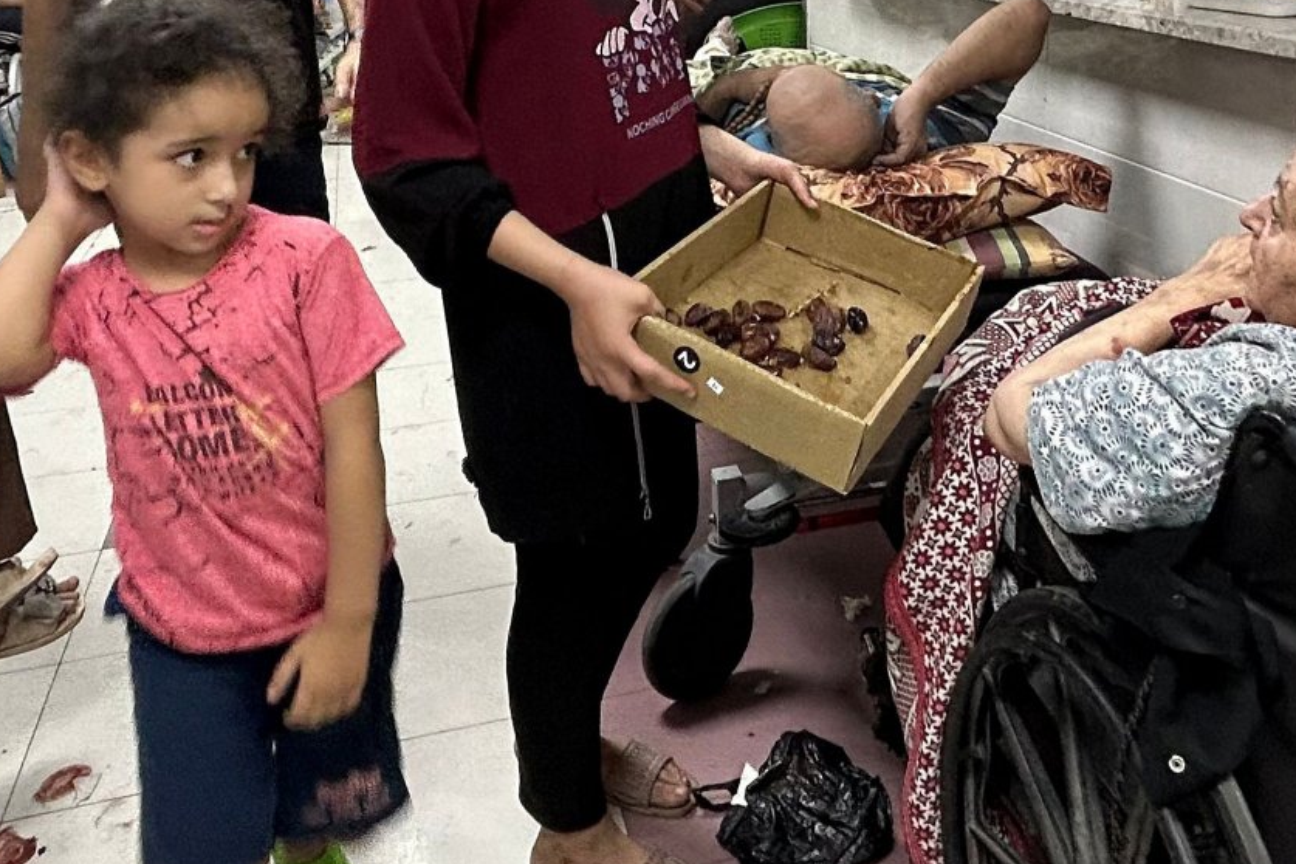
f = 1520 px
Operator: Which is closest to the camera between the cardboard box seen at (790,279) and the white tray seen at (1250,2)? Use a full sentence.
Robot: Comparing the cardboard box seen at (790,279) with the white tray seen at (1250,2), the nearer to the camera is the cardboard box.
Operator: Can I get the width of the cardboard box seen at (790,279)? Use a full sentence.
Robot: From the image, the width of the cardboard box seen at (790,279) is estimated at 1.0 feet.
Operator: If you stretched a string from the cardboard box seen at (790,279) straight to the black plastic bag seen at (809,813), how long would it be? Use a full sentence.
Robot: Measured point to point, the cardboard box seen at (790,279) and the black plastic bag seen at (809,813) are 2.0 feet apart.
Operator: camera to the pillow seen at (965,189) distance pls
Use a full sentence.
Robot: The range from the camera to the pillow seen at (965,189) is 6.2 feet.
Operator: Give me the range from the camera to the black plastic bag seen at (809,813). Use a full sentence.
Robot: The scene depth at the black plastic bag seen at (809,813) is 5.4 feet.
